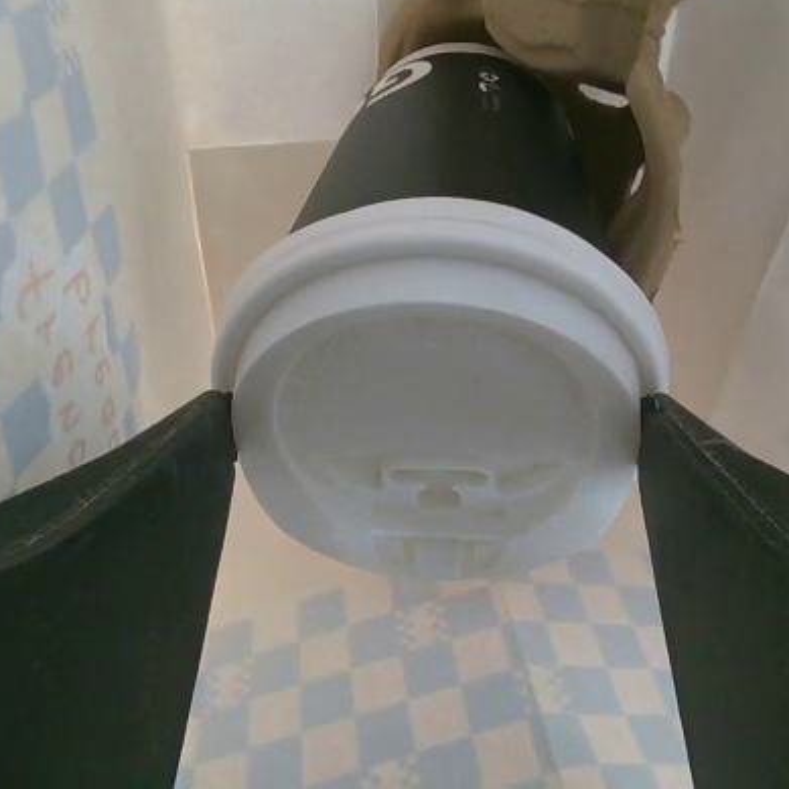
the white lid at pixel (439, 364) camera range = 13 centimeters
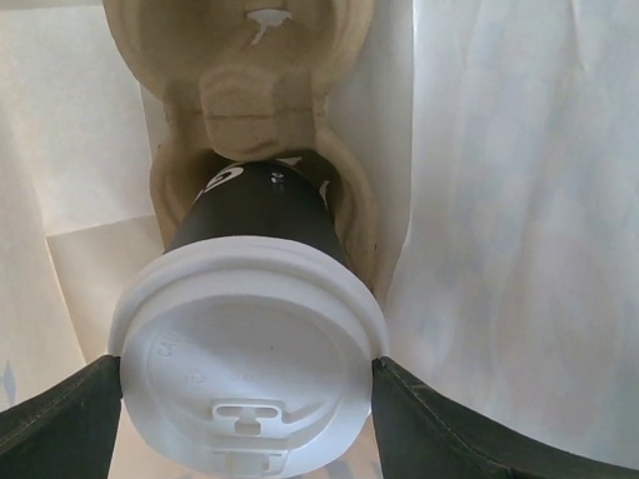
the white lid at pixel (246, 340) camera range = 13 centimeters
